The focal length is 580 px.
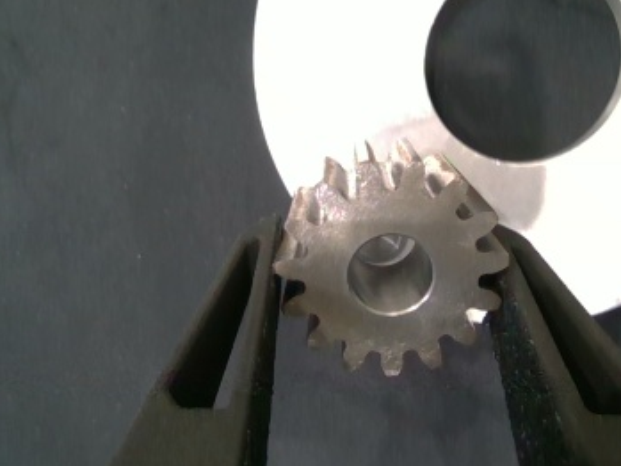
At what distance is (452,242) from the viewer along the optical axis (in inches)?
3.92

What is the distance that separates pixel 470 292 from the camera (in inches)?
4.00

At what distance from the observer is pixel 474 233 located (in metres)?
0.10

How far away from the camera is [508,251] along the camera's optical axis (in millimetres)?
104

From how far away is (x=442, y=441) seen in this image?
17.6 cm

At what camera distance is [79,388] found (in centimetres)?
18.4

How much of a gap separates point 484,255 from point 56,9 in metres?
0.14

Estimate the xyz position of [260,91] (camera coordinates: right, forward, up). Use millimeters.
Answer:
(-13, 154, 37)

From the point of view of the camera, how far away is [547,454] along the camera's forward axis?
8.1 centimetres

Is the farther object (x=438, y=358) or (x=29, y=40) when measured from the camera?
(x=29, y=40)

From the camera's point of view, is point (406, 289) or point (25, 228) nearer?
point (406, 289)

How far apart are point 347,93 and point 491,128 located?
40 mm

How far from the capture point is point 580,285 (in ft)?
0.51

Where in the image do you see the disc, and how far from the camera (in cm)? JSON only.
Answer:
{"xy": [351, 96], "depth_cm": 15.1}

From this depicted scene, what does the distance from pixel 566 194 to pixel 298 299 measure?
0.285ft

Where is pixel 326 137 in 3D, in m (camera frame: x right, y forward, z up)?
(0.004, 0.154, 0.025)

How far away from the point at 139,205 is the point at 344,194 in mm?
89

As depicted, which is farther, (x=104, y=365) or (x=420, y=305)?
(x=104, y=365)
